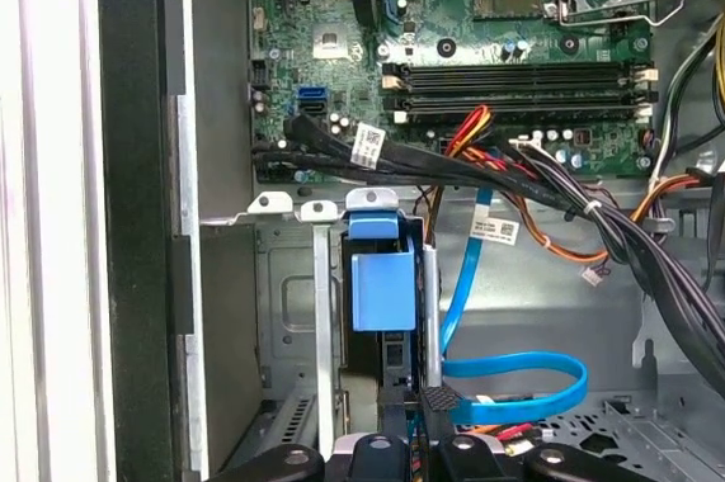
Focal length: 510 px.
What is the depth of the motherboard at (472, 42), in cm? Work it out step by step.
Physical size ≈ 24.1 cm
Edge pixels: (250, 42), (649, 42)
Size in pixels = 649 - 250 = 399 px
Depth = focal length × physical size / size in pixels = 510 × 24.1 / 399 = 30.8 cm
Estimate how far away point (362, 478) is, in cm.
9.7
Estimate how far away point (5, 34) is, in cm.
15.3
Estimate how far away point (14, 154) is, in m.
0.154
